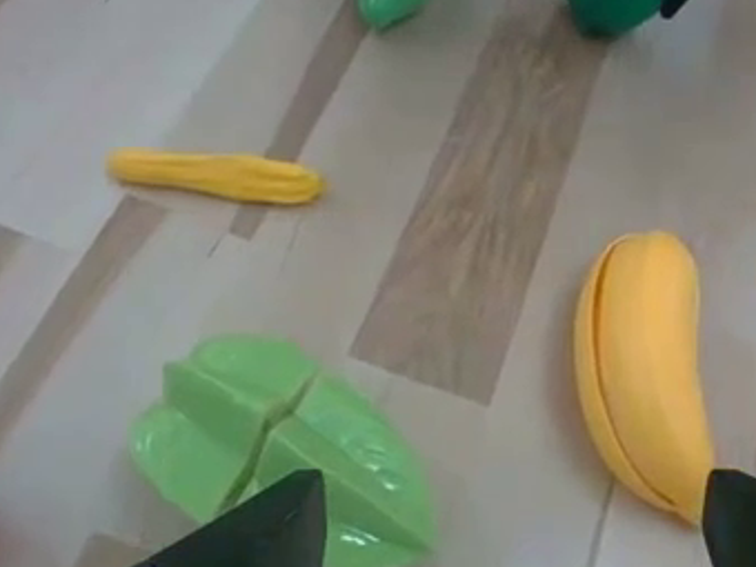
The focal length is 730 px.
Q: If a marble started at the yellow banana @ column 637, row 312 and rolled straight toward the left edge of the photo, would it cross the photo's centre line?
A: Yes
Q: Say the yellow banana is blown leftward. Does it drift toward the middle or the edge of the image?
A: The middle
